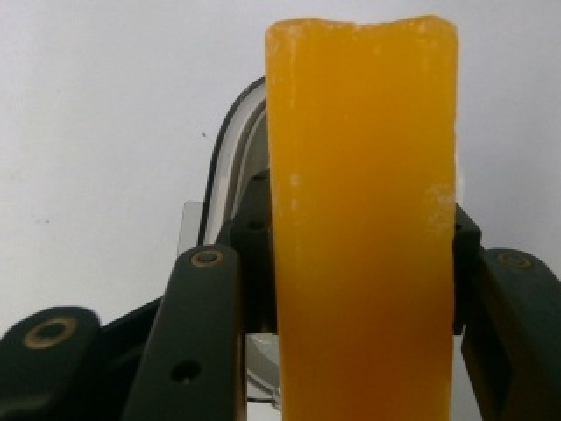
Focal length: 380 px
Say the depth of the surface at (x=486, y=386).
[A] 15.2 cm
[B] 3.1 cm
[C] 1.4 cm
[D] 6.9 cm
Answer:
[D] 6.9 cm
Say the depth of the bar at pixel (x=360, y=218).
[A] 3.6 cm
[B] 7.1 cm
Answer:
[B] 7.1 cm
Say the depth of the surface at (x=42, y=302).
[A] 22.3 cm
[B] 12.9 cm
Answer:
[A] 22.3 cm
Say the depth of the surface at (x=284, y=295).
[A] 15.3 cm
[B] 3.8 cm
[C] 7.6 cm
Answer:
[C] 7.6 cm
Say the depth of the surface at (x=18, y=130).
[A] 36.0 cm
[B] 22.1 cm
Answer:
[B] 22.1 cm
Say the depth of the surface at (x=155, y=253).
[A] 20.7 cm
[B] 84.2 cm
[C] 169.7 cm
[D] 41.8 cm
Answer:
[A] 20.7 cm
